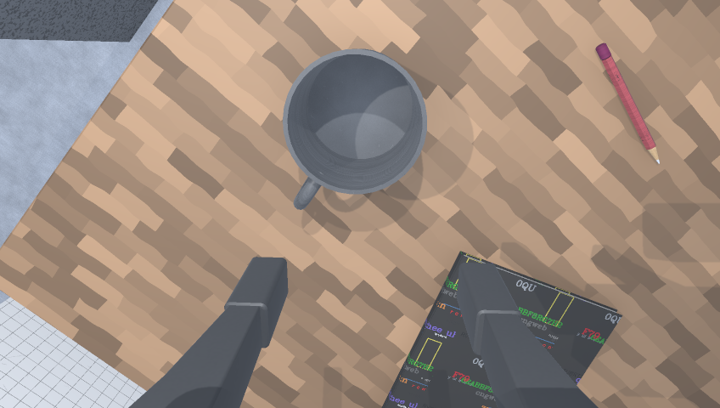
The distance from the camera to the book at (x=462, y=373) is 45 centimeters.
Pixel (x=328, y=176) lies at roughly 32 centimeters from the camera.
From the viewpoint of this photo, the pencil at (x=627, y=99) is 36 centimeters away.
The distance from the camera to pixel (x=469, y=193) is 40 centimeters.
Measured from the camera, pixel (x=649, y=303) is 43 centimeters away.
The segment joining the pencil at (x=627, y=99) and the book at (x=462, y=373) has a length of 28 centimeters.
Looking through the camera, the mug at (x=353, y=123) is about 38 centimeters away.
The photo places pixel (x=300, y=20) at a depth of 36 centimeters.
